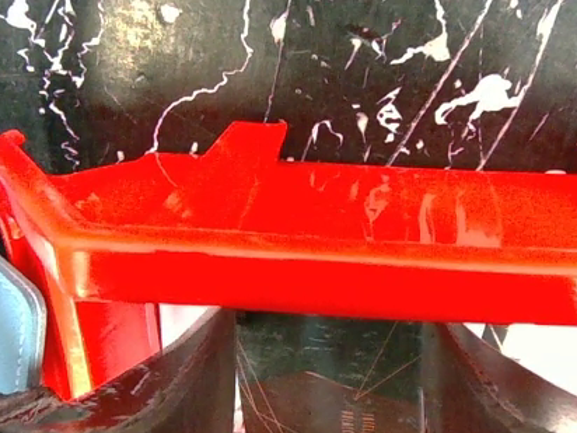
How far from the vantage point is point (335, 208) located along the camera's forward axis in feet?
0.367

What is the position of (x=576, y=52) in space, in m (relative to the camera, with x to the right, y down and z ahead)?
(0.072, -0.041, 0.133)

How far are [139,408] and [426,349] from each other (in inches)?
3.08

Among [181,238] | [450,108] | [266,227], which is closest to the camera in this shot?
[181,238]

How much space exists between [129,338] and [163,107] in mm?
60

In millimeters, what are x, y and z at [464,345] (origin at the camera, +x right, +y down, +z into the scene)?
(35, 25, 104)

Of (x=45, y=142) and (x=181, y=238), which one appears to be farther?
(x=45, y=142)

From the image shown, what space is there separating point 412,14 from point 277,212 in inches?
2.52

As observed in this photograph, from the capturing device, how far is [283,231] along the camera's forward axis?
98mm

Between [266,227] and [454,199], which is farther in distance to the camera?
[454,199]

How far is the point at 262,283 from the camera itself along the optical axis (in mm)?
75

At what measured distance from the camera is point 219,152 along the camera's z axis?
125 mm

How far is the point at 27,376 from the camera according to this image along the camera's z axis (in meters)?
0.127

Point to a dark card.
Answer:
(329, 409)

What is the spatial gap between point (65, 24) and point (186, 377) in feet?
0.317

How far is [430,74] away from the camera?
0.138 meters

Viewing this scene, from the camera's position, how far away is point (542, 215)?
0.113 m

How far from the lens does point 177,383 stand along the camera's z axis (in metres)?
0.091
